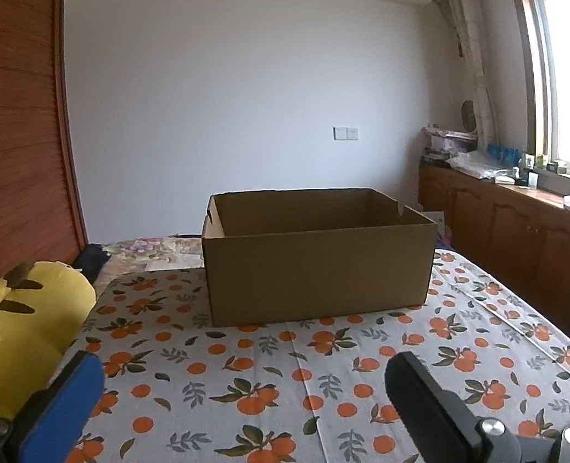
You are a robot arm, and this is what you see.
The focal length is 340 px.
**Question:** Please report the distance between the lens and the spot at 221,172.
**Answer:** 7.1 ft

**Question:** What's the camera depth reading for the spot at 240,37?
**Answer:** 6.3 ft

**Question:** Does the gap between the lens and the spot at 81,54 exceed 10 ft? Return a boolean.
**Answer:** False

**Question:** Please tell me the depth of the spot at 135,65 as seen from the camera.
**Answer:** 6.1 ft

